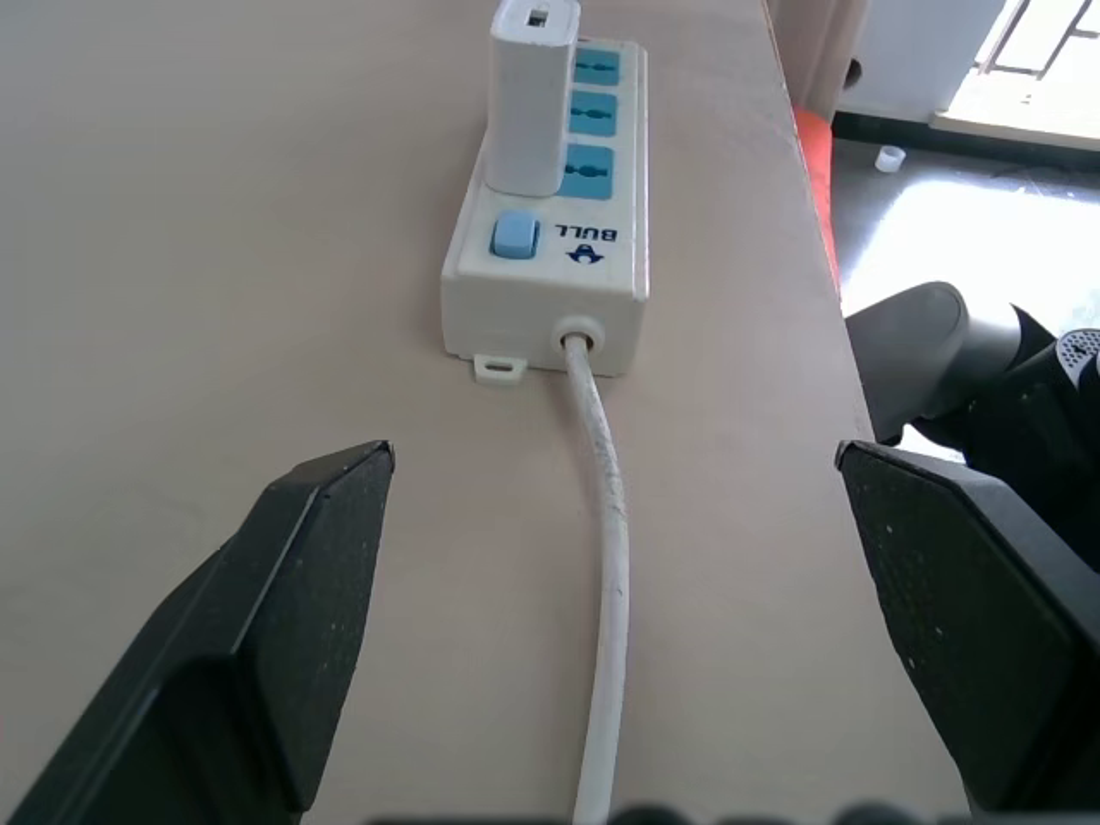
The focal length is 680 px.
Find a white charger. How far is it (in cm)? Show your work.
Location: (530, 97)
Opposite edges: (491, 91), (568, 100)
Apparent size = √((568 - 491)² + (100 - 91)²) = 78 px
Real size ≈ 2.1 cm
Depth = focal length × real size / apparent size = 680 × 2.1 / 78 = 18.3 cm
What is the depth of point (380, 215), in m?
0.244
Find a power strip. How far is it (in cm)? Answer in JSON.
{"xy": [552, 226], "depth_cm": 19.4}
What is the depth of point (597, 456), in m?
0.172
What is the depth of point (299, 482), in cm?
8.1
